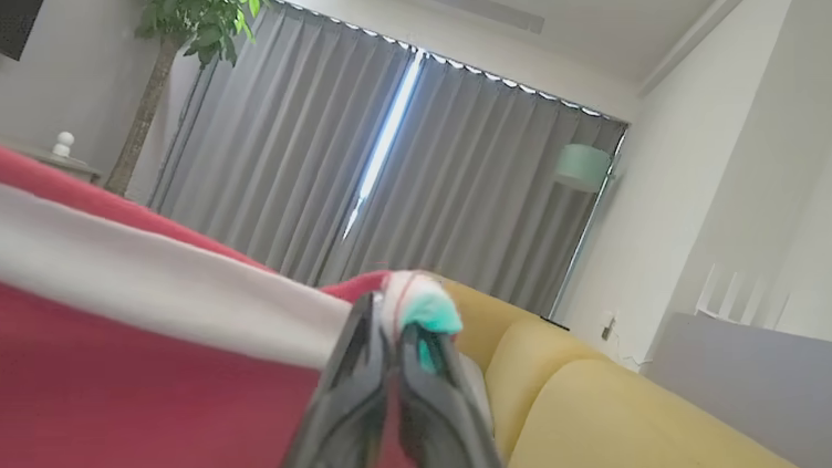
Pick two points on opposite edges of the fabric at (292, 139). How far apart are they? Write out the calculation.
True size ≈ 138.6 cm
Edge pixels: (189, 99), (363, 168)
Size in pixels = √((363 − 189)² + (168 − 99)²) = 187 px
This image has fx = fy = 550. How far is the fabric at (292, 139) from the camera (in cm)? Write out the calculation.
Distance = focal length × true size / size in pixels = 550 × 138.6 / 187 = 407.6 cm
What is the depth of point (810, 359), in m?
0.99
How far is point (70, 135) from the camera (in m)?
2.90
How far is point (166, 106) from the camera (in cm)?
371.1
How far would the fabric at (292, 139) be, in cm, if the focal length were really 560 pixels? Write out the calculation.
Distance = focal length × true size / size in pixels = 560 × 138.6 / 187 = 415.1 cm
